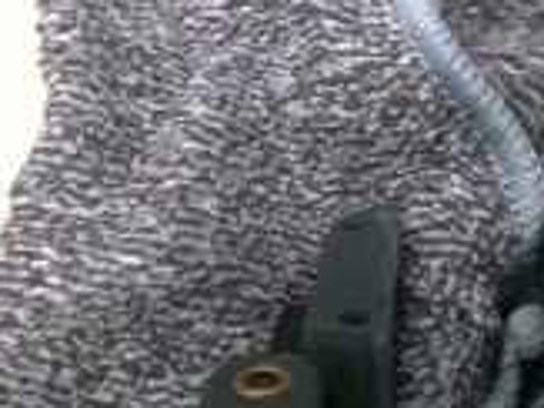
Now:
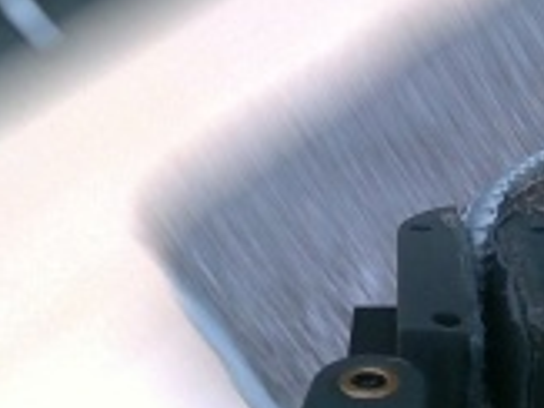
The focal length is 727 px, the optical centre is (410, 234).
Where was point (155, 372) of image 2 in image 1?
out of view
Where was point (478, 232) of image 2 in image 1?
moved
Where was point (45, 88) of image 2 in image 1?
out of view
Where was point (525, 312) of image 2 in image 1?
on the gripper
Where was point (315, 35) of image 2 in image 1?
out of view
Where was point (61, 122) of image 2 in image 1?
out of view
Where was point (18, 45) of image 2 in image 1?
out of view
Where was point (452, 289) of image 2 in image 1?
on the gripper
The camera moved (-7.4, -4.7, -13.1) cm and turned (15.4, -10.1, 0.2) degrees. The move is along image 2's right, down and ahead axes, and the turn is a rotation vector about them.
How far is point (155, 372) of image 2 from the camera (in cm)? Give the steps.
In image 1: out of view, so can't triangulate
Estimated depth ~ 30.0 cm
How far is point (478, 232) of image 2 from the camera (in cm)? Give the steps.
In image 1: it moved, so can't triangulate
Estimated depth ~ 12.1 cm
